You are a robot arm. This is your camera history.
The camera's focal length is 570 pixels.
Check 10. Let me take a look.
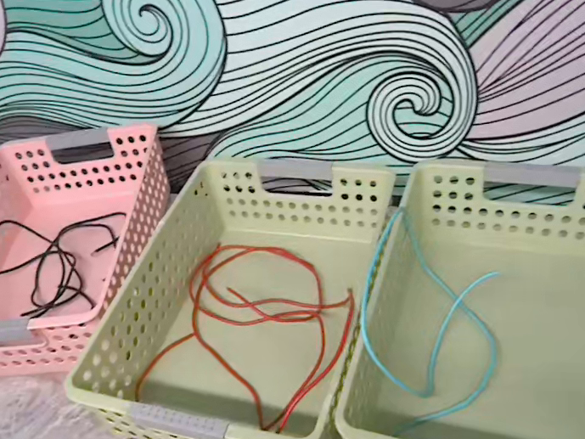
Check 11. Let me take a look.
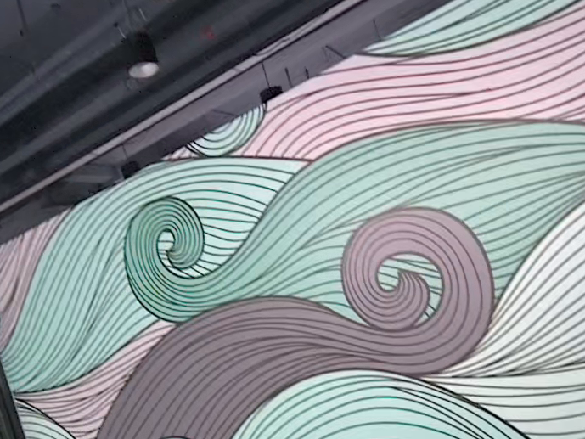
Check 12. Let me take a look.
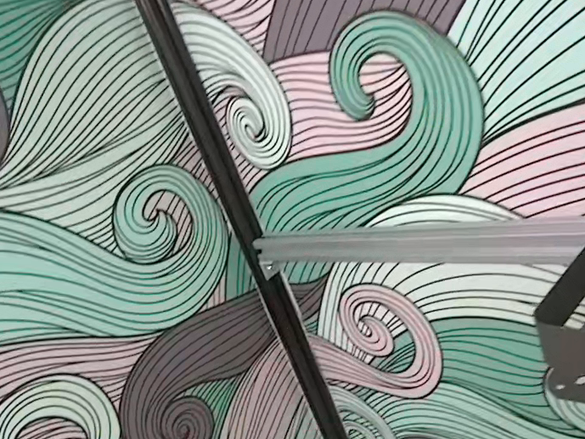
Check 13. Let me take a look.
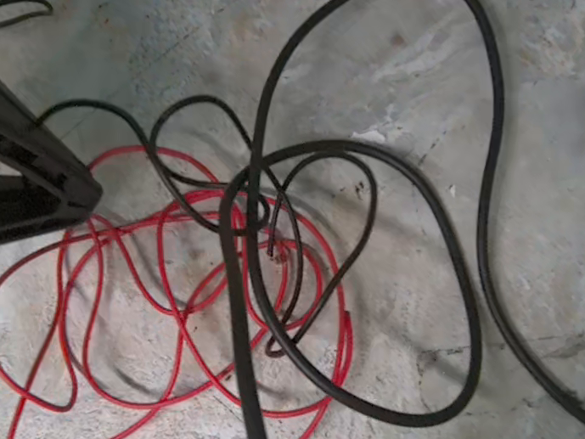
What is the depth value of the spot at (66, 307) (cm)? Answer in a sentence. From the lens, the spot at (66, 307) is about 19.8 centimeters away.
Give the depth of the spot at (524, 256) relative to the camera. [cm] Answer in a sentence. Measured from the camera, the spot at (524, 256) is 16.9 centimeters away.
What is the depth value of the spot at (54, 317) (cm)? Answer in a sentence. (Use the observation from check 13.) The estimated depth of the spot at (54, 317) from the camera is 19.7 centimeters.
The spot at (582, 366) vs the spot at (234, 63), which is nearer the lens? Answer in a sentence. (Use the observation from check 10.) Comparing the spot at (582, 366) with the spot at (234, 63), the nearer to the camera is the spot at (582, 366).
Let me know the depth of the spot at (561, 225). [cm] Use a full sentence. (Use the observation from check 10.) The distance from the camera to the spot at (561, 225) comes out to 54.4 centimeters.
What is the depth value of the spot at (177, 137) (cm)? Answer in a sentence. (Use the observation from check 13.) Judging by eye, the spot at (177, 137) is 20.9 centimeters from the camera.
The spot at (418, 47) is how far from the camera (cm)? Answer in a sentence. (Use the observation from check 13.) Measured from the camera, the spot at (418, 47) is 19.8 centimeters away.
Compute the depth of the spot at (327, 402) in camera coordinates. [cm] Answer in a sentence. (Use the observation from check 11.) From where the picture was taken, the spot at (327, 402) is about 66.3 centimeters away.
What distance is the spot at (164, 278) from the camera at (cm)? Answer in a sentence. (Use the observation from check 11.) Relative to the camera, the spot at (164, 278) sits at a depth of 76.0 centimeters.
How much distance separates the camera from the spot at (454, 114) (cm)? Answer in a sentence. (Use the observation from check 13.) Relative to the camera, the spot at (454, 114) sits at a depth of 18.8 centimeters.
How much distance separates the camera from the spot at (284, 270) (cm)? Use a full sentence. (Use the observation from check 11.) The distance from the camera to the spot at (284, 270) comes out to 68.3 centimeters.
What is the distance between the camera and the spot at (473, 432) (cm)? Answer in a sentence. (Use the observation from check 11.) From where the picture was taken, the spot at (473, 432) is about 59.1 centimeters away.
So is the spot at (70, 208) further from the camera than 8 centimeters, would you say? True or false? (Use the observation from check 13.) True.
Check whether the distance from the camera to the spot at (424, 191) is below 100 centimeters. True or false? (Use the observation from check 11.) True.
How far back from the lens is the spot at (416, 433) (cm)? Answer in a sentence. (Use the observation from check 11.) The photo places the spot at (416, 433) at a depth of 61.7 centimeters.
